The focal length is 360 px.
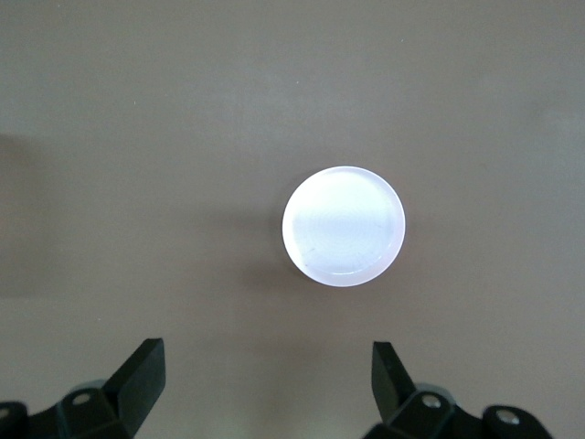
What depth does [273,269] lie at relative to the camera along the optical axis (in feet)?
1.848

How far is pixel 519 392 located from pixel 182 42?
0.785m

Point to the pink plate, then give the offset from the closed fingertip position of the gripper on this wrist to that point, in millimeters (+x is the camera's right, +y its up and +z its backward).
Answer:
[345, 226], offset (88, 52, -380)

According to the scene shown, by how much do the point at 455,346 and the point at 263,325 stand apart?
32.3 cm

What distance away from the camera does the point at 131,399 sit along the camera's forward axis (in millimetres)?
119

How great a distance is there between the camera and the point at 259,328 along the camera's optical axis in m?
0.581

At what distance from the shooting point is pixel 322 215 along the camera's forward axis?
1.772 feet

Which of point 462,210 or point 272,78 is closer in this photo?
point 272,78

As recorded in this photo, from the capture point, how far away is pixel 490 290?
57.1 centimetres

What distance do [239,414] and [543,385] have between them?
52.4cm

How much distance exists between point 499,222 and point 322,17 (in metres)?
0.409

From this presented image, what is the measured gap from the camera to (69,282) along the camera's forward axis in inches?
22.27

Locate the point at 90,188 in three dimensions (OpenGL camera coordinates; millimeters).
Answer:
(-315, 49, -539)

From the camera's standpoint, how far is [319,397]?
604 millimetres

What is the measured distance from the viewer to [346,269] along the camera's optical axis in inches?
21.78

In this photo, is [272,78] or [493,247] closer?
[272,78]

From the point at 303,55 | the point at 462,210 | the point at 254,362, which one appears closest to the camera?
the point at 303,55

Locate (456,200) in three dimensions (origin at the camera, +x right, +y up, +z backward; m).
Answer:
(0.250, 0.031, -0.545)
